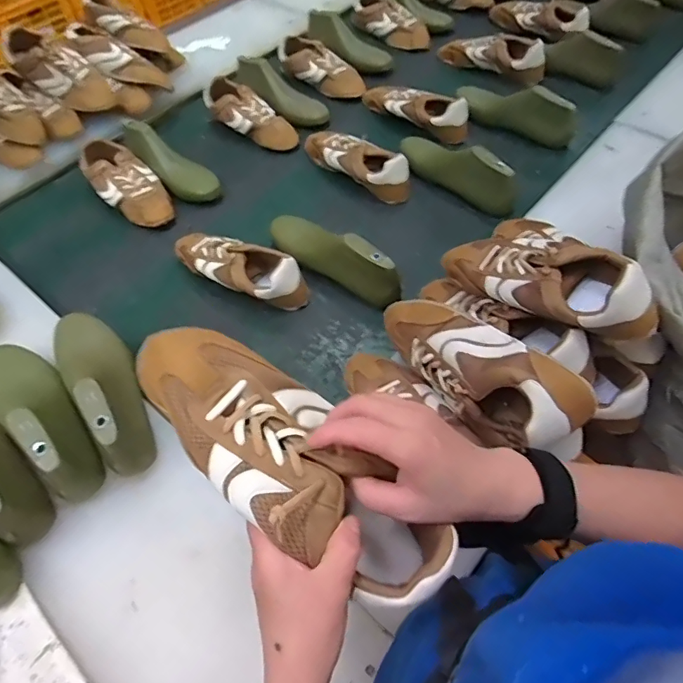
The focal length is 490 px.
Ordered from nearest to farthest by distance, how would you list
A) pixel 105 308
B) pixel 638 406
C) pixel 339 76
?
pixel 638 406 → pixel 105 308 → pixel 339 76

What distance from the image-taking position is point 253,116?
3.531 ft

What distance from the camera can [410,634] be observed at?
0.40 meters

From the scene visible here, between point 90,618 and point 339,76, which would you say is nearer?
point 90,618

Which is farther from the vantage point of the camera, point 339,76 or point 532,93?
point 339,76

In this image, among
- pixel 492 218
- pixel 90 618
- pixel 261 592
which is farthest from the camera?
pixel 492 218

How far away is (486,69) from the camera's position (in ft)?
4.02

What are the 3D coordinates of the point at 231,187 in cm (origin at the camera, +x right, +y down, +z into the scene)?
(-22.3, -31.1, 100.1)

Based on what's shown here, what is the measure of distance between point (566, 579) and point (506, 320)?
393mm

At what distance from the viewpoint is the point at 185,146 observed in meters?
1.11

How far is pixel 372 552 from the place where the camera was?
1.235 feet

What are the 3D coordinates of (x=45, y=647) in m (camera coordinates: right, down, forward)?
(-0.311, 0.321, 0.518)

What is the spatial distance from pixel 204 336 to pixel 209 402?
0.165ft

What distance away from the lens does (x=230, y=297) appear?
0.82 metres

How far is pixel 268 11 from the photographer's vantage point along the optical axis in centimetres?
135.8

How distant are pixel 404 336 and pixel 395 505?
327 mm

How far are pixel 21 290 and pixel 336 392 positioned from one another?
55.7 cm

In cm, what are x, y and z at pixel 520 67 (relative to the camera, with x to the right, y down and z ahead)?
(42.7, -65.6, 117.9)

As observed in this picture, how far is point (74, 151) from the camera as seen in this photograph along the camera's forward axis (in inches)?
40.69

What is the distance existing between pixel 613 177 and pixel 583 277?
1.741ft

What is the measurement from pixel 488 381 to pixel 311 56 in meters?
1.03

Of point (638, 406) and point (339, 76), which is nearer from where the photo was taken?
point (638, 406)

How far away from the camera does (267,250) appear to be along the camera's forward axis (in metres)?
0.81
